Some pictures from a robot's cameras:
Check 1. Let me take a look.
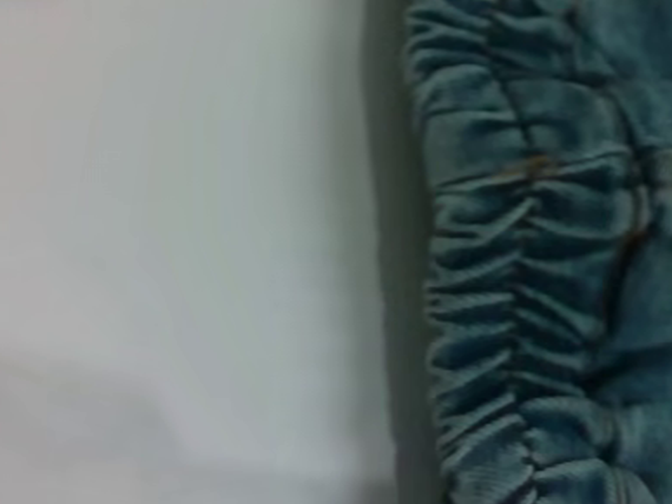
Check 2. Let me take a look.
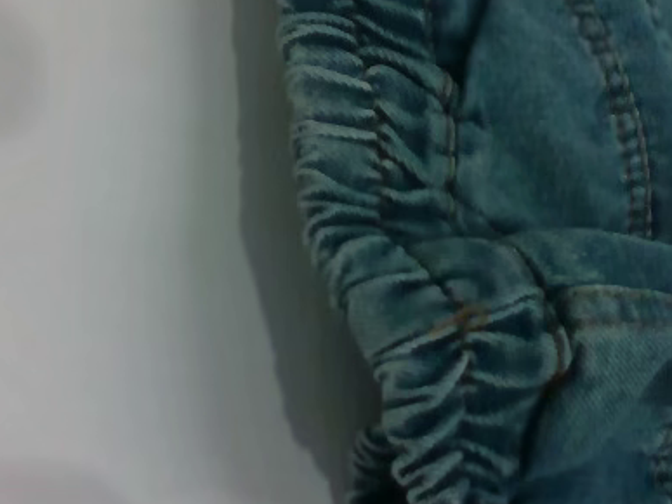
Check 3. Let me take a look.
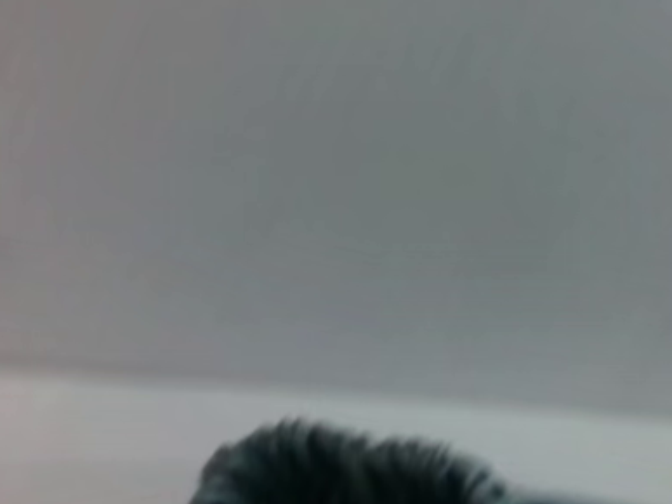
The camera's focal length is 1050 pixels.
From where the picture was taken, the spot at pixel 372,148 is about 31.9 cm away.
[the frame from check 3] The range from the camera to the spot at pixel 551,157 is 34.2 cm.
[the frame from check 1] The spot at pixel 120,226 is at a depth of 19.5 cm.
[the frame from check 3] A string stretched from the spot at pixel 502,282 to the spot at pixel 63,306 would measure 15.1 cm.
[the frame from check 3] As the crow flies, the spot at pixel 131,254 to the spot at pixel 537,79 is 13.4 cm.
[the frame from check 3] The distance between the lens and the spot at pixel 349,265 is 35.0 cm.
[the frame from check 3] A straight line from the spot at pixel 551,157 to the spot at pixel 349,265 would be 7.5 cm long.
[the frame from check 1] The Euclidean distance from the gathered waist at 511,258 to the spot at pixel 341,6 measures 6.6 cm.
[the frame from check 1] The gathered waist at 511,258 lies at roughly 22.1 cm from the camera.
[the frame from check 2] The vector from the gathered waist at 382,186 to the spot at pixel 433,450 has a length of 6.0 cm.
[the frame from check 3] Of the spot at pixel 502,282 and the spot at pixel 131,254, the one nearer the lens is the spot at pixel 131,254.
